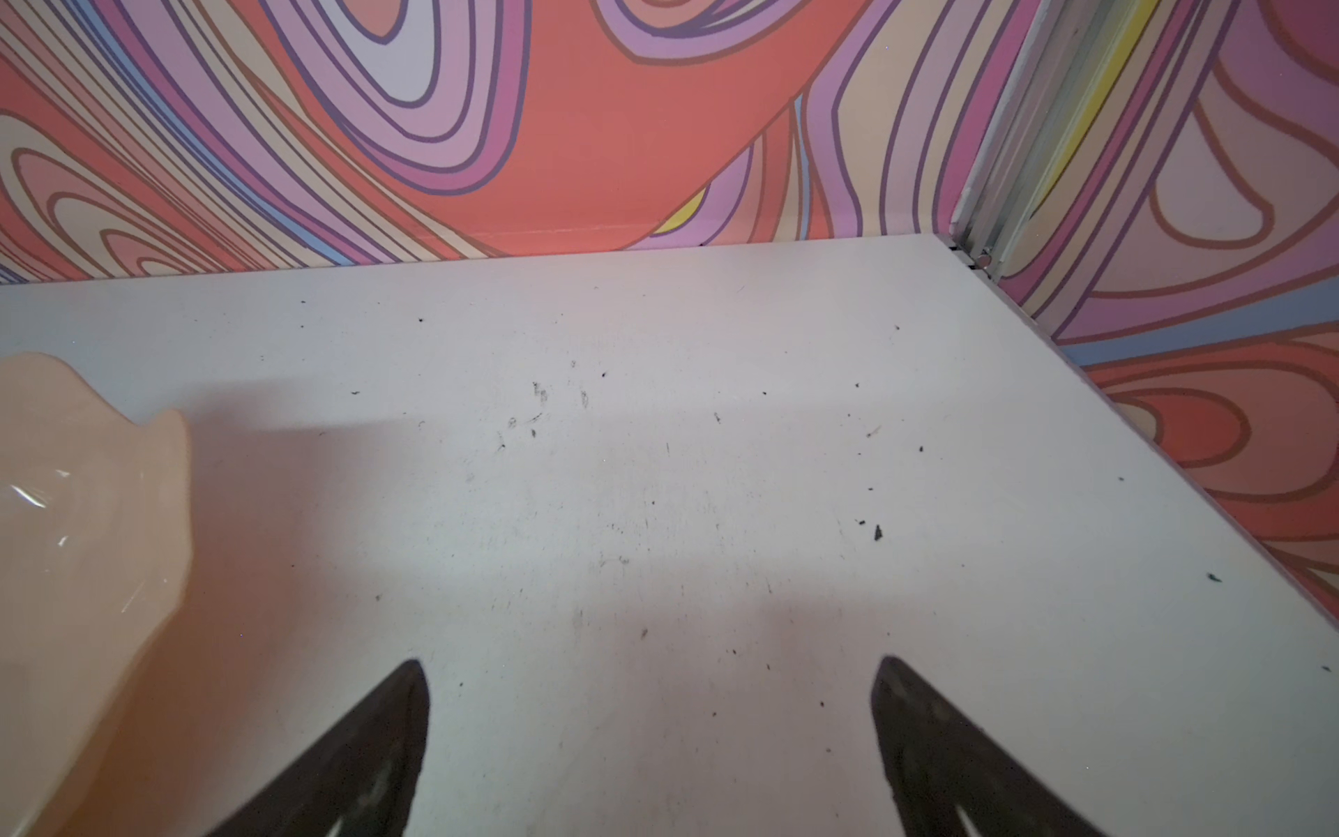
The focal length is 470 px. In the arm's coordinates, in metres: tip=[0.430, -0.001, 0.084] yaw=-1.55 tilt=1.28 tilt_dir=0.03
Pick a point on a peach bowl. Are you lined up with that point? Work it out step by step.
Peach bowl: pixel (95, 475)
Where the gripper would land if lowered vertically: (648, 777)
Error right in the image ~ -0.212 m
Error up in the image ~ 0.085 m
Image right, in the arm's axes = (cos(yaw), sin(yaw)) = (cos(-1.55), sin(-1.55)) = (0.021, -1.000)
Image up, in the arm's axes = (-sin(yaw), cos(yaw)) = (1.000, 0.021)
Move = error right * image right + error up * image up = -0.212 * (0.021, -1.000) + 0.085 * (1.000, 0.021) = (0.081, 0.214) m
Target = tip + move = (0.430, -0.001) + (0.081, 0.214) = (0.511, 0.213) m
Length of the move = sqrt(0.081**2 + 0.214**2) = 0.229 m
Lined up (within 0.02 m)? 0.229 >= 0.02, so no
